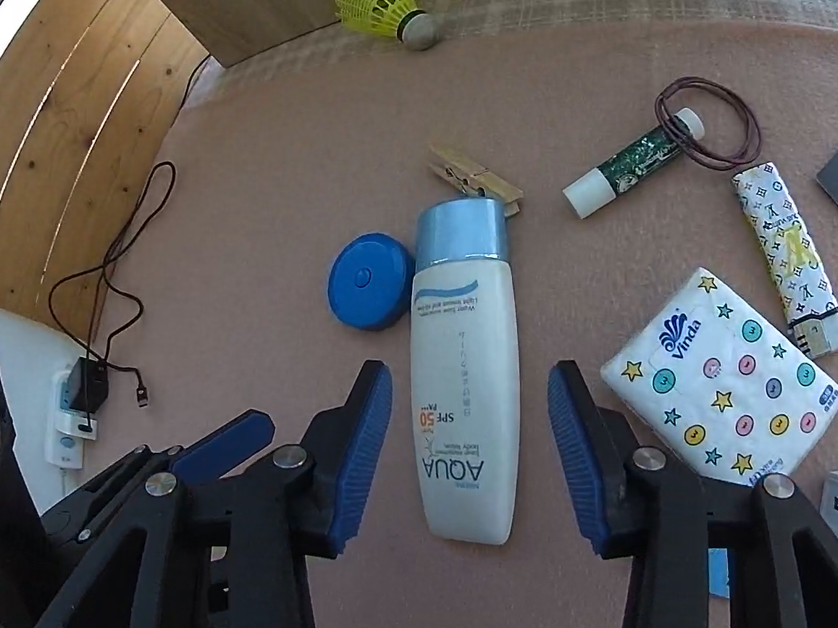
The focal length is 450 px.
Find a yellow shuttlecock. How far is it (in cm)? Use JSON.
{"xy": [387, 4], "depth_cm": 27.2}
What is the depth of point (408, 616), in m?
0.161
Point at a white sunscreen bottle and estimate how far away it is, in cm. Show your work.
Position in the image: (463, 377)
Endpoints: (410, 371), (519, 369)
Size in the image = sqrt((519 - 410)^2 + (371 - 369)^2) = 109 px
Actual size ≈ 4.4 cm
Depth = focal length * actual size / size in the image = 450 * 4.4 / 109 = 18.2 cm
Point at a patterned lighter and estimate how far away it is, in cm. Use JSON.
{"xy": [789, 253], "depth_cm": 14.0}
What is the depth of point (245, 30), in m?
0.385
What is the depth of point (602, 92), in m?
0.212
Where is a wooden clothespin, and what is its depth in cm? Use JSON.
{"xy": [473, 182], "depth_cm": 21.2}
